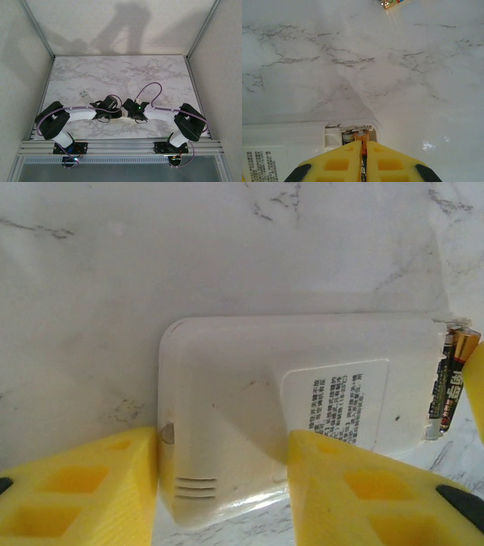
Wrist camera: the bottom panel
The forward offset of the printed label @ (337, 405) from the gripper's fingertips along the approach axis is 0.7 cm.
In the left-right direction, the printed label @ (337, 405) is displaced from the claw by 3.1 cm to the right.
